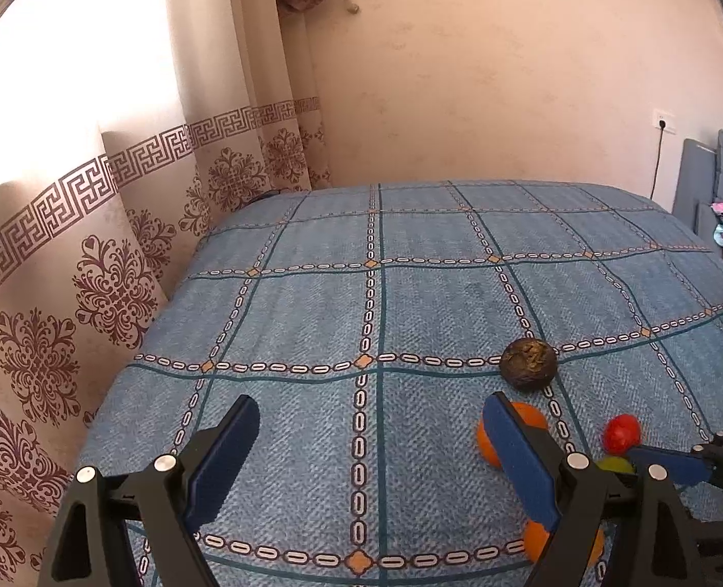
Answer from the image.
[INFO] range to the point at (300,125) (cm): 97.6
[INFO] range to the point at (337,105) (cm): 99.8
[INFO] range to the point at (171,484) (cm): 5.9
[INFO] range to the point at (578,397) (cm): 16.7
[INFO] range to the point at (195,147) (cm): 47.8
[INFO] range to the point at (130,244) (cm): 27.8
